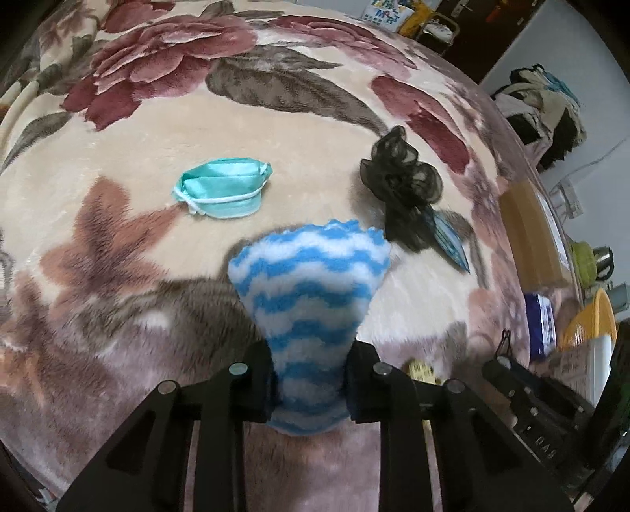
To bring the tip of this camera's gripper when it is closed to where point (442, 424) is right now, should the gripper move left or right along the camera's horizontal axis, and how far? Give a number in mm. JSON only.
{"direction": "right", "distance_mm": 41}

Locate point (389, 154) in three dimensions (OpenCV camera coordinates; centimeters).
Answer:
(6.0, -8.8, 17.6)

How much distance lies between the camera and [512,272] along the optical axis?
25.6cm

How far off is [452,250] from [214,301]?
0.217 m

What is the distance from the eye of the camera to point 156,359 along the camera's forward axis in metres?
0.133

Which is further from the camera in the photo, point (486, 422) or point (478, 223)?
point (478, 223)

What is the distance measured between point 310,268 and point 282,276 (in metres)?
0.010

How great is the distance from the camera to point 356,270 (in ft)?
0.298

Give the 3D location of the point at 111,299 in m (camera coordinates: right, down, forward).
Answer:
(-0.153, 0.027, 0.134)

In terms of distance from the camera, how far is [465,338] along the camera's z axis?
0.653 feet

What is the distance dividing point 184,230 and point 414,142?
11.05 inches

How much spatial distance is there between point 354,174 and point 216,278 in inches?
6.29

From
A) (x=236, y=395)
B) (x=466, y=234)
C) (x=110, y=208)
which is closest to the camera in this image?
(x=236, y=395)

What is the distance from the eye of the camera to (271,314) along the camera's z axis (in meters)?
0.083

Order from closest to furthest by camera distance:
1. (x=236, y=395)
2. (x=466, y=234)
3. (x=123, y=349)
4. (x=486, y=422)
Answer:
(x=486, y=422)
(x=236, y=395)
(x=123, y=349)
(x=466, y=234)

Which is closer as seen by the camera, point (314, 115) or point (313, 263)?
point (313, 263)

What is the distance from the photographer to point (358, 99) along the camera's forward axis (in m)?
0.285

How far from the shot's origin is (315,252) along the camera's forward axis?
90 mm

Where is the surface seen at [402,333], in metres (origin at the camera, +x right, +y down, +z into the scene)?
(0.074, 0.059, 0.188)

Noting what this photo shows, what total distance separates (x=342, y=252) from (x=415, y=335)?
0.460 ft

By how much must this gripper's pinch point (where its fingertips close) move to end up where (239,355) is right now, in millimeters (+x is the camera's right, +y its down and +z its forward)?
(-50, 27, 19)

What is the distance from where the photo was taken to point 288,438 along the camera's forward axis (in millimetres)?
149

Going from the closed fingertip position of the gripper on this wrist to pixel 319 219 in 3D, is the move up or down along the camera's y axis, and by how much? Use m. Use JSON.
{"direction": "up", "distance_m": 0.070}

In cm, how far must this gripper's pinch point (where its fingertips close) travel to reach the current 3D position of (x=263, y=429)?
10.0

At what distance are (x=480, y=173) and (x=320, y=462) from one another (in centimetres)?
43.8

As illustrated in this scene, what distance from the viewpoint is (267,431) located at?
0.487ft

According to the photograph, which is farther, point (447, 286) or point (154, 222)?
point (447, 286)
